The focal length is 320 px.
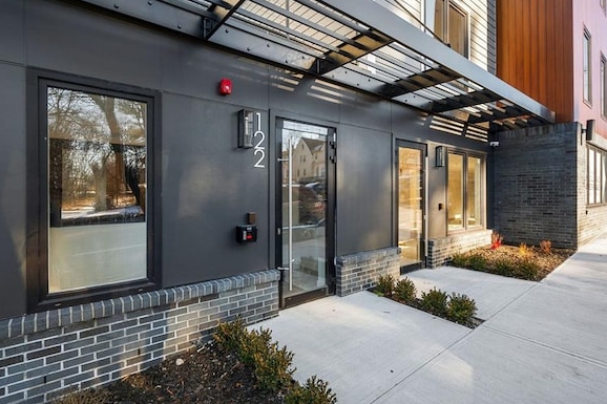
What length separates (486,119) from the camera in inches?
267

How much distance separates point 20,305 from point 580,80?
11.0 meters

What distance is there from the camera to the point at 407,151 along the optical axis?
5919 millimetres

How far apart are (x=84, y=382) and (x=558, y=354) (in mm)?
4271

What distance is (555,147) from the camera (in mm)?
7545

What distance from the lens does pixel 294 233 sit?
4.33 metres

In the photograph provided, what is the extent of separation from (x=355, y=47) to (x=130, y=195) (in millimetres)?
2828

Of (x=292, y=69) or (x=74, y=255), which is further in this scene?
(x=292, y=69)

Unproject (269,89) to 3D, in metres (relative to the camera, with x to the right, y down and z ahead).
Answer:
(-0.41, -1.37, 3.91)

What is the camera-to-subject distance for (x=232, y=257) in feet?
12.0

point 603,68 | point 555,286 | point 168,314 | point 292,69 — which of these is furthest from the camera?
point 603,68

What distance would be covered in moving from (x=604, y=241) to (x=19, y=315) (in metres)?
11.4

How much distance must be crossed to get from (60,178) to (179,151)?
0.98 metres

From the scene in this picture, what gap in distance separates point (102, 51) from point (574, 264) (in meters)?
8.24

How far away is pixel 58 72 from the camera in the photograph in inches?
104

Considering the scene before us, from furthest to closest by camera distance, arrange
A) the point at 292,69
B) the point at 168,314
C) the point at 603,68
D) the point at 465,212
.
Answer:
1. the point at 603,68
2. the point at 465,212
3. the point at 292,69
4. the point at 168,314

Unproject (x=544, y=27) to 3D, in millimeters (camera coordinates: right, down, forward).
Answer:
(6052, -4378, 7796)

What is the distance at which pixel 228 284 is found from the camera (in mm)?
3535

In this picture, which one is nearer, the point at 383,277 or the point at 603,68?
the point at 383,277

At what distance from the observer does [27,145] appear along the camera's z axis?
2540mm

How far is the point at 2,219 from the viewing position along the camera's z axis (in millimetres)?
2473

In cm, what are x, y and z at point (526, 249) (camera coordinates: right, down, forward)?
(517, 109, 734)

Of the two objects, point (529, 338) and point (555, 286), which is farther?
point (555, 286)
